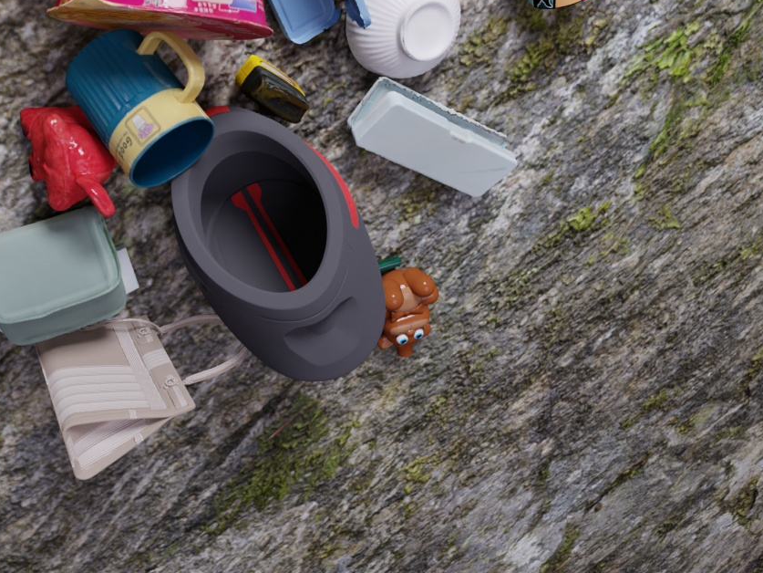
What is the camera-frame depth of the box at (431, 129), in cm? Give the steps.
Edges: (357, 105), (505, 177)
Actual span across the view: about 17.5 cm
Apparent span = sqrt((505 - 357)^2 + (177 - 105)^2) = 165 px
Focal length: about 840 px
Distance = focal length * actual span / apparent span = 840 * 17.5 / 165 = 89.1 cm
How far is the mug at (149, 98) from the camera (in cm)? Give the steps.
Edges: (103, 34), (191, 166)
Actual span across the view: about 13.0 cm
Apparent span = sqrt((191 - 103)^2 + (166 - 34)^2) = 159 px
Distance = focal length * actual span / apparent span = 840 * 13.0 / 159 = 68.7 cm
